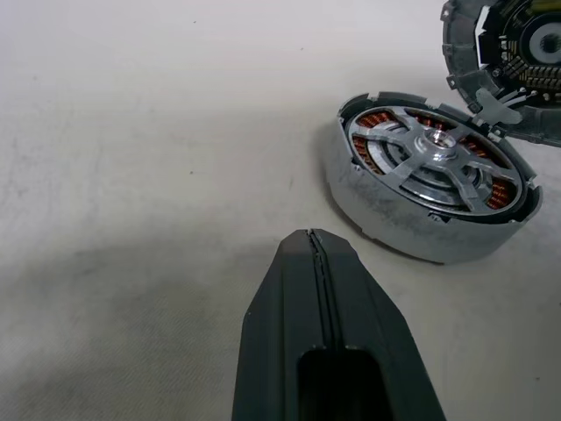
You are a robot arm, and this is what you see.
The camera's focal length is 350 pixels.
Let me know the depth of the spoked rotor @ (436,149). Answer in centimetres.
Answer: It's roughly 15.3 centimetres from the lens.
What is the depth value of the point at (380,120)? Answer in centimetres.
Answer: It's roughly 17.5 centimetres from the lens.
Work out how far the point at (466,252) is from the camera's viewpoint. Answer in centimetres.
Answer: It's 13.7 centimetres away.
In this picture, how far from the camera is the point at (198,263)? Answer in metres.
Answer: About 0.125 metres.
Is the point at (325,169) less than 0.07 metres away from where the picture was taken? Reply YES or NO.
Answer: NO.
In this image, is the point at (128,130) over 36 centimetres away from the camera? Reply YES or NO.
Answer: NO.
